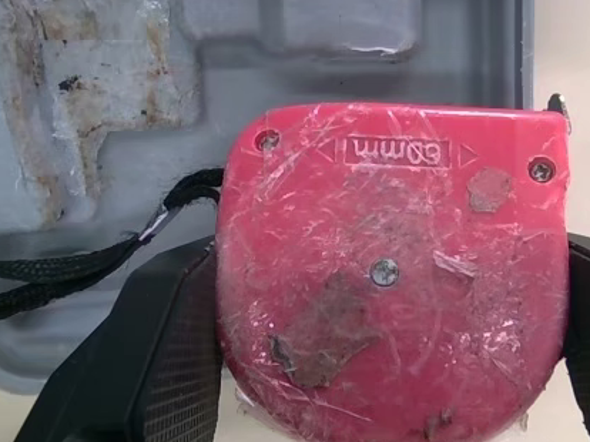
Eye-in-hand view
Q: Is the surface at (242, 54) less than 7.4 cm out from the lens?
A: No.
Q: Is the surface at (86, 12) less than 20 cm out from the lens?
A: Yes.
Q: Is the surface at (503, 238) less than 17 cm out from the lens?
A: Yes.
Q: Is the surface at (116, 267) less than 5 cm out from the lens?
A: No.
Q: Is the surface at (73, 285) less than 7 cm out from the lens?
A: No.
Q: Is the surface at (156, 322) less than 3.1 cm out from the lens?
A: No.
